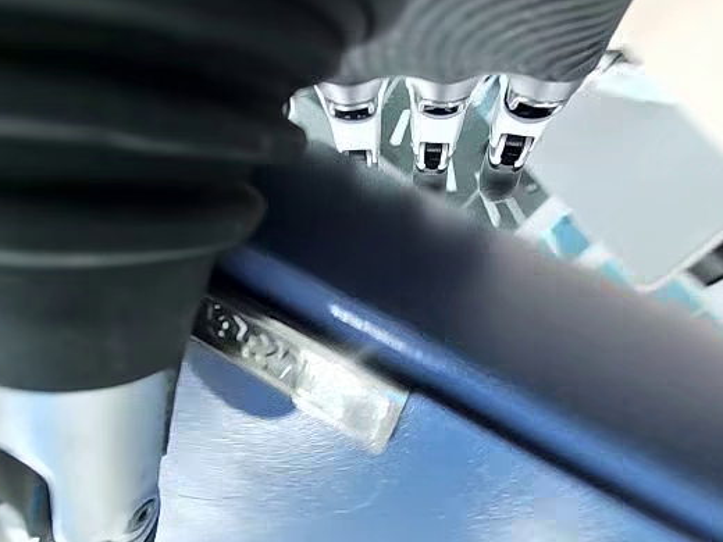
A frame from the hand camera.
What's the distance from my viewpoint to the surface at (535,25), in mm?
81 millimetres

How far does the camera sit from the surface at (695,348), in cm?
10.6 centimetres

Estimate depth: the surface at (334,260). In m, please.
0.090 metres

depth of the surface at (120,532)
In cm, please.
7.6 centimetres

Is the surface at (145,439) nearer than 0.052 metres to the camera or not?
no

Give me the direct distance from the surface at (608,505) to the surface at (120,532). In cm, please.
9.6 centimetres

